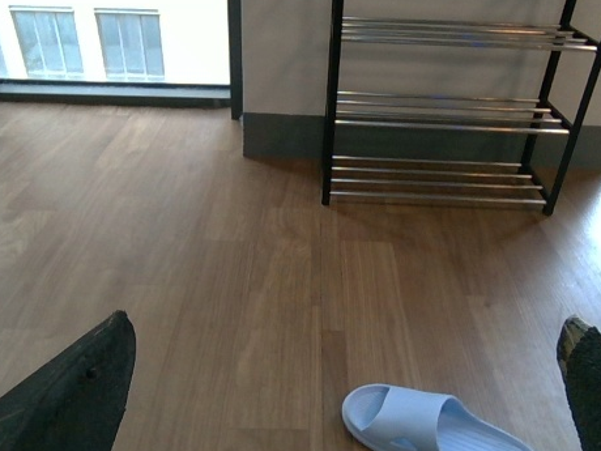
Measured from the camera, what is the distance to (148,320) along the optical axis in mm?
823

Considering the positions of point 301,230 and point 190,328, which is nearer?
point 190,328

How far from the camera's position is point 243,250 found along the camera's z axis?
3.246ft

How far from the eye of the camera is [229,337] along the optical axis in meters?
0.80

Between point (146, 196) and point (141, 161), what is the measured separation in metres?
0.20

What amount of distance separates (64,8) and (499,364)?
1.67 meters

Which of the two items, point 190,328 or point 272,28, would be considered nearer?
point 190,328

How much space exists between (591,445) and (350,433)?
24.43 inches

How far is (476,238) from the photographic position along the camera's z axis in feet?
3.38

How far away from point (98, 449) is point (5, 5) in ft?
6.60

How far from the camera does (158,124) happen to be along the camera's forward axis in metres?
1.54

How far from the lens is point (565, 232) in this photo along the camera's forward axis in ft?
3.45

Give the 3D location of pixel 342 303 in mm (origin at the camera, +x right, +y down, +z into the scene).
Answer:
(70, 130, 867)

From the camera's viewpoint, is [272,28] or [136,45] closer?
[272,28]

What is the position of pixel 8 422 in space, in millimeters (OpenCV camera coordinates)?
(-40, 27, 70)

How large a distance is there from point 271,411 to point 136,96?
1.26 meters

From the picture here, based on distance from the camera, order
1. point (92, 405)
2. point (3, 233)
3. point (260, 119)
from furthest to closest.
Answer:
point (260, 119) → point (3, 233) → point (92, 405)

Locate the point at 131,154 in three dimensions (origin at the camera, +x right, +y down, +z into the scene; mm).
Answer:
(-442, -185, 1355)

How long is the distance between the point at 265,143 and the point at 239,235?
1.162ft

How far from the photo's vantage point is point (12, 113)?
162.4 cm

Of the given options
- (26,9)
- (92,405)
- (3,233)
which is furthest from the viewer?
(26,9)

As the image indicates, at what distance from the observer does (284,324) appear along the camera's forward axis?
2.698ft

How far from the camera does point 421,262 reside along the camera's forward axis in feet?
3.17
